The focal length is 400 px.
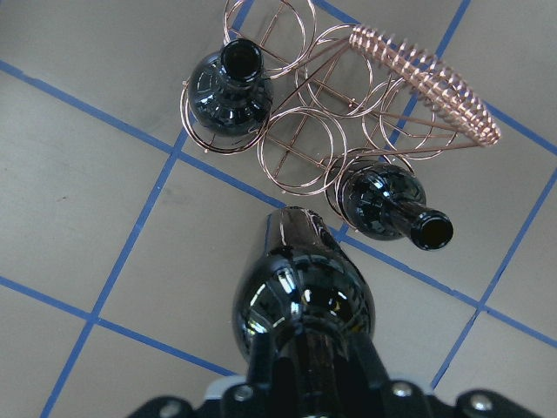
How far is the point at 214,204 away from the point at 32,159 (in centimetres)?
21.6

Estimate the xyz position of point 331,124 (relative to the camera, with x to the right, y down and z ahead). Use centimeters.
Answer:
(5.9, -10.2, 50.1)

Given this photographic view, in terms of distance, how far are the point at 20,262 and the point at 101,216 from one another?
11.3 cm

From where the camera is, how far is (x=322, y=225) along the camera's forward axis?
30.1cm

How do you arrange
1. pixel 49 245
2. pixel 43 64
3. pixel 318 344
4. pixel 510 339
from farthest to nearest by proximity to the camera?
pixel 510 339, pixel 49 245, pixel 43 64, pixel 318 344

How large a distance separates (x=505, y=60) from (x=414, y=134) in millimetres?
151

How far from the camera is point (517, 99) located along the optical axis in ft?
1.725

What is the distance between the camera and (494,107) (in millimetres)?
523

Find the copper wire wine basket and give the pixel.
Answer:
(301, 147)

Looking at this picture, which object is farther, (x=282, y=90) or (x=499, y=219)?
(x=499, y=219)

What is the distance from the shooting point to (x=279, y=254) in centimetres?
19.7

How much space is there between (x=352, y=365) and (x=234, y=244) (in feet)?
1.240

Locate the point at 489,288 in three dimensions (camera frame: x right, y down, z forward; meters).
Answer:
(0.290, 0.115, 0.565)

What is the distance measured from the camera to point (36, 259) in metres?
0.487

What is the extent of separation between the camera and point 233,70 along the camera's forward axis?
0.248m

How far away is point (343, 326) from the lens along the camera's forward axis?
174mm

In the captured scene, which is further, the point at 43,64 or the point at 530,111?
the point at 530,111

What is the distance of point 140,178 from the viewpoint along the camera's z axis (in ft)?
1.595
